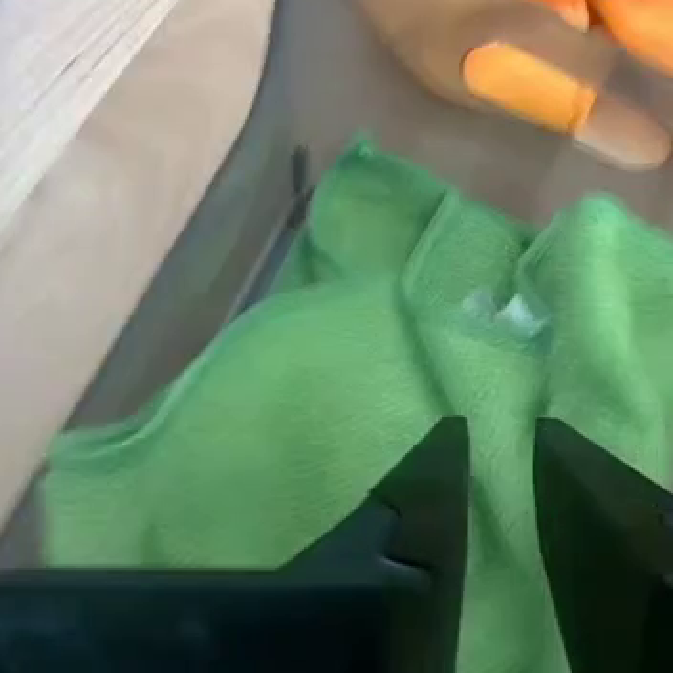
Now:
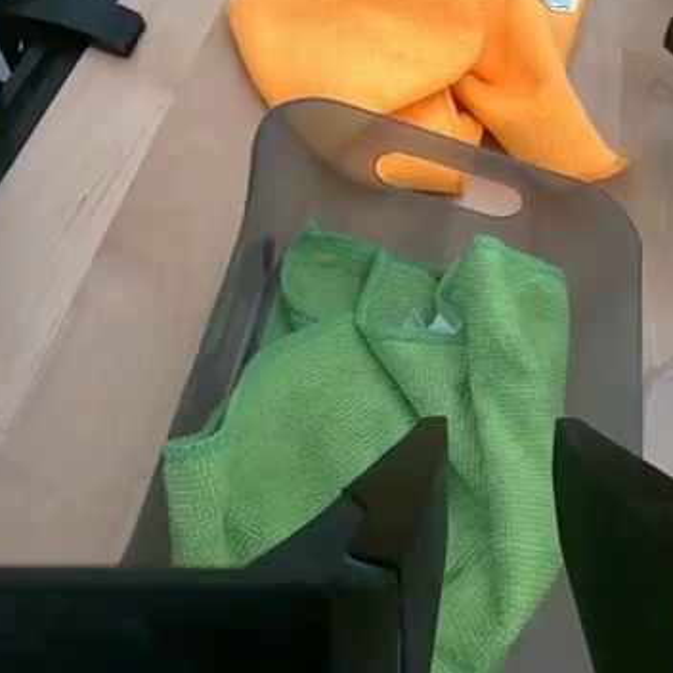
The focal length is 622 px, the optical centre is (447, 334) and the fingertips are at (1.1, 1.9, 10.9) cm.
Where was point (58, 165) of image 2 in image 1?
[49, 10]
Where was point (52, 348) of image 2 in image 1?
out of view
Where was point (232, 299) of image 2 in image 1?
[240, 224]
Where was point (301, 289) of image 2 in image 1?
[333, 227]
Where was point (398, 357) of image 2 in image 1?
[449, 349]
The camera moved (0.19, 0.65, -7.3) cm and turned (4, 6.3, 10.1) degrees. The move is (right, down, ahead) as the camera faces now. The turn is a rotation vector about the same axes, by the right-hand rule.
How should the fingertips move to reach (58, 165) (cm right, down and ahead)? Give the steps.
In image 1: (49, 10)
Lens distortion: small
Without the rotation = (49, 10) rotated by (-4, -6.3, -10.1) degrees = (-92, 122)
Shift in x = -92 - 58 = -150 px
Pixels from centre = -92 - 447 = -539 px
Depth = (focal length × move right - pixels from centre × move ahead) / shift = (622 × 0.19 - (-539) × (-7.3)) / (-150) = (118.18 - 3934.7) / (-150) = -3816.52 / (-150) = 25.4 cm
Right of the camera ≈ -16.1 cm
Down from the camera ≈ -7.0 cm
From the fingertips = (right, down, depth) - fingertips = (-16.1, -7.0, 25.4) - (1.1, 1.9, 10.9) = (-17.2, -8.9, 14.5) cm
Between the fingers? no
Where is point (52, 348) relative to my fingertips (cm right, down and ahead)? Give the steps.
In image 1: out of view, so can't triangulate
Depth ≈ 22.7 cm
Right of the camera ≈ -14.6 cm
Down from the camera ≈ 0.5 cm
From the fingertips = (right, down, depth) - fingertips = (-14.6, 0.5, 22.7) - (1.1, 1.9, 10.9) = (-15.7, -1.4, 11.8) cm
Between the fingers? no
